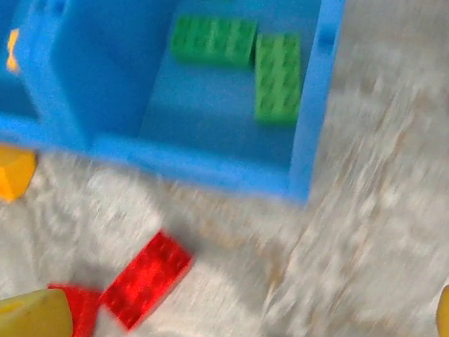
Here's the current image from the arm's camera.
Operator: For a person facing the camera, which one is on their right, the smaller green brick at (278, 51) or the red lego brick at (154, 272)?
Robot: the red lego brick
Operator: From the camera's view, which side of the smaller green brick at (278, 51) faces away from the red lego brick at (154, 272), right or left, so a sideways reach there won't hit the red lego brick at (154, 272)?
Robot: right
Operator: If the items were listed from top to bottom as they appear in the image, would the smaller green brick at (278, 51) come before the red lego brick at (154, 272)?
Robot: yes
Operator: Starting at the middle of the photo, does the path to the blue bin at (94, 1) head away from or towards the left border?
Robot: towards
